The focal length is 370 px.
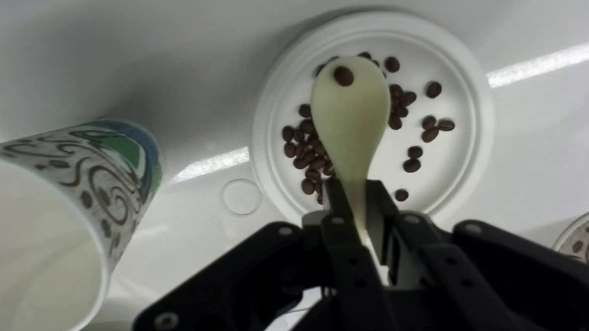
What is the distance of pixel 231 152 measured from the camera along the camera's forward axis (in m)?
0.25

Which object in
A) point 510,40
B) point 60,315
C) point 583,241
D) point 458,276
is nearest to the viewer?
point 458,276

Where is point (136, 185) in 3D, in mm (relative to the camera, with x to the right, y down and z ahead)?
(-83, 11, 191)

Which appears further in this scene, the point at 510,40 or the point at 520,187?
the point at 520,187

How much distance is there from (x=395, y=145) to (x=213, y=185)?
0.414 ft

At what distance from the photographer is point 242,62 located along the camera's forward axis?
0.23 m

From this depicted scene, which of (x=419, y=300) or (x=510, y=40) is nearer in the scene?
(x=419, y=300)

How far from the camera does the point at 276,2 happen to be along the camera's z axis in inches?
8.40

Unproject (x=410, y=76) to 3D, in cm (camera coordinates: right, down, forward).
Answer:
(7.1, -5.4, 22.8)

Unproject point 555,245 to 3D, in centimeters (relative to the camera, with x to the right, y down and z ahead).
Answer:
(18.2, 5.6, 26.2)

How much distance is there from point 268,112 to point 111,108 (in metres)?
0.10

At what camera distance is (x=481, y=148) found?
0.24 metres

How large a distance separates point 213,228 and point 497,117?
0.672 ft

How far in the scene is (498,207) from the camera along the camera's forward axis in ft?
0.84

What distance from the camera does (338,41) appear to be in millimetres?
220

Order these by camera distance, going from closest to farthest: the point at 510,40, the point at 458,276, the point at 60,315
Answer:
the point at 458,276 → the point at 60,315 → the point at 510,40

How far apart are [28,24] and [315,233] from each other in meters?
0.22

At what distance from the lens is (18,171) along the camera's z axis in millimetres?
127

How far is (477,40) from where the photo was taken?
0.22 metres

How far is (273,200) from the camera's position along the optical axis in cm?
25.9

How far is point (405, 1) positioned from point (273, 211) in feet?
0.52

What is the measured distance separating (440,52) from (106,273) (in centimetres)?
21.0
